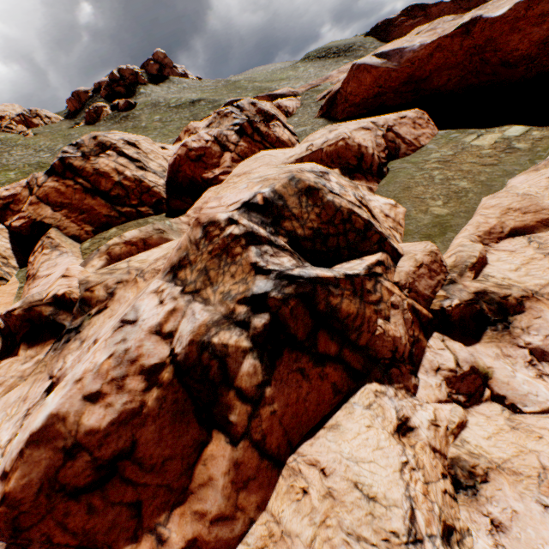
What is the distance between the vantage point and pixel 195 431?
7.27m

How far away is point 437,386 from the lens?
29.6ft

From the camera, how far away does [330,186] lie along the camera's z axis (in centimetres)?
1134

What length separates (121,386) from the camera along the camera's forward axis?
715 cm

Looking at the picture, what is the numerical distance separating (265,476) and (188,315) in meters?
4.74

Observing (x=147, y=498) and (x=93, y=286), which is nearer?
(x=147, y=498)

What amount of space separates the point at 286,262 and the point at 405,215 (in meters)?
12.2

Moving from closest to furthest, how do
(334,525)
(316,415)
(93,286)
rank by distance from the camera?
(334,525) < (316,415) < (93,286)

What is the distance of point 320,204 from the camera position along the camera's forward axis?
34.9ft

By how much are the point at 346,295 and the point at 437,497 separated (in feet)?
17.3

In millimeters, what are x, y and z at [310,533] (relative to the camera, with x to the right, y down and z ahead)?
(754, 5351, 5680)

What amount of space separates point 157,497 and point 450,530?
692 cm

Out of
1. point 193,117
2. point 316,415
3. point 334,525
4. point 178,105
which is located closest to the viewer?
point 334,525

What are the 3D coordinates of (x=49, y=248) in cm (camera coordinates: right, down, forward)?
(-1798, -209, 2192)

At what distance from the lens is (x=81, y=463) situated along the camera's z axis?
6.47 metres

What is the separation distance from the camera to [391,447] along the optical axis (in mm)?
6688

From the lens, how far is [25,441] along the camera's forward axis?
6.34m

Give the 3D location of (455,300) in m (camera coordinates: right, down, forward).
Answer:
(6.69, 0.97, 10.12)

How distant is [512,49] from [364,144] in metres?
20.3

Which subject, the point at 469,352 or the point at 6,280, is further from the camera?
the point at 6,280

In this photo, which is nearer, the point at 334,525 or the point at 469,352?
the point at 334,525

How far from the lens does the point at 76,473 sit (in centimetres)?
644

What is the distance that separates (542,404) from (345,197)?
30.0 ft
